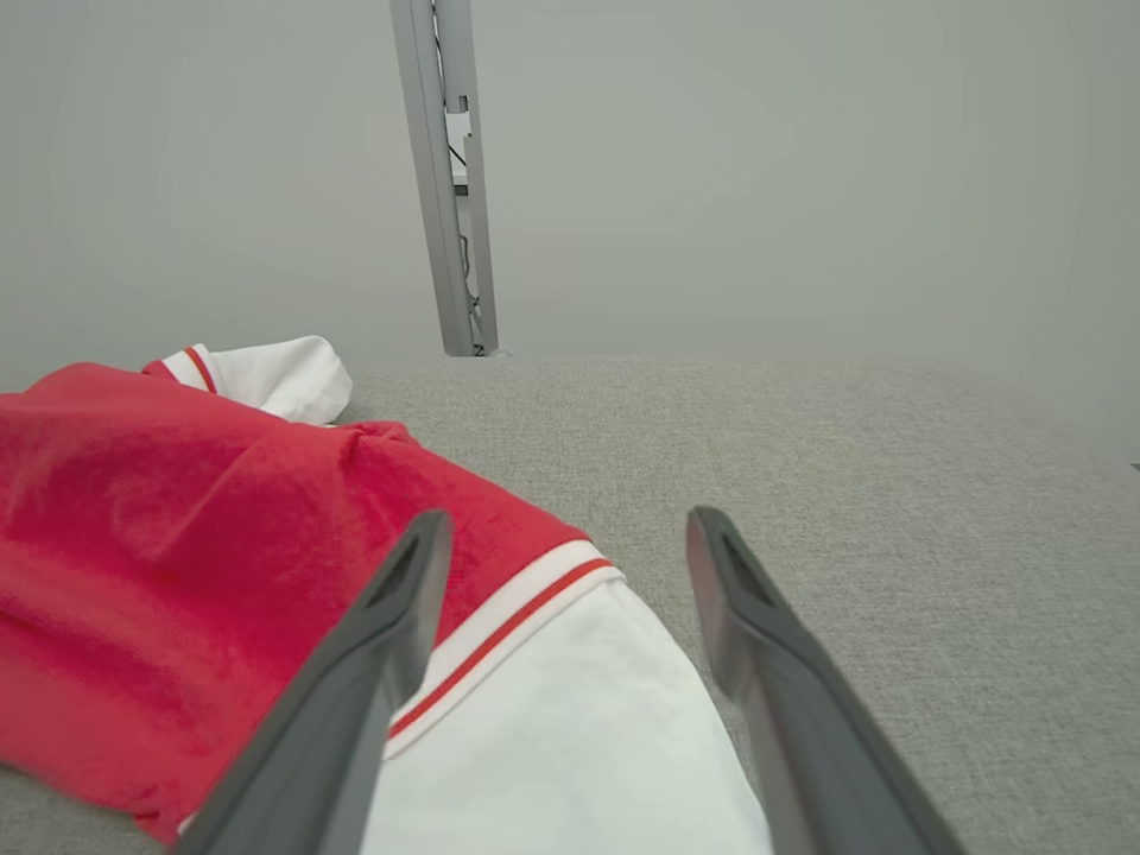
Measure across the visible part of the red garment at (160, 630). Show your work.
Physical size ≈ 12.9 cm
Opposite edges: (125, 810), (207, 393)
Size in pixels = √((207 - 125)² + (810 - 393)²) = 425 px
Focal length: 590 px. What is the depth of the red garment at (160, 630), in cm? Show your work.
Distance from the camera = focal length × physical size / size in pixels = 590 × 12.9 / 425 = 17.9 cm
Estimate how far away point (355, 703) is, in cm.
6.9
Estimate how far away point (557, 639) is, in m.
0.174
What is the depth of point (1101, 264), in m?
0.644
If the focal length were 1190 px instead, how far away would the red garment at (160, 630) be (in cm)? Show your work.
Distance from the camera = focal length × physical size / size in pixels = 1190 × 12.9 / 425 = 36.1 cm
